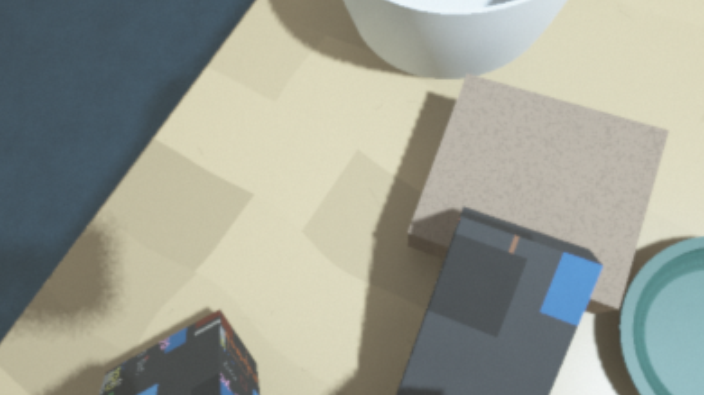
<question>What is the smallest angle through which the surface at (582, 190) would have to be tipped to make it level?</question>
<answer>Approx. 0 deg</answer>
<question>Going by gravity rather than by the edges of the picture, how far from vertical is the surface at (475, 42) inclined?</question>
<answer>Approx. 5 deg</answer>
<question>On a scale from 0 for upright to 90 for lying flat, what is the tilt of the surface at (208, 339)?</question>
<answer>Approx. 38 deg</answer>
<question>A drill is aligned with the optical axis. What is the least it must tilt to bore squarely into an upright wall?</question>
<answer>Approx. 74 deg</answer>
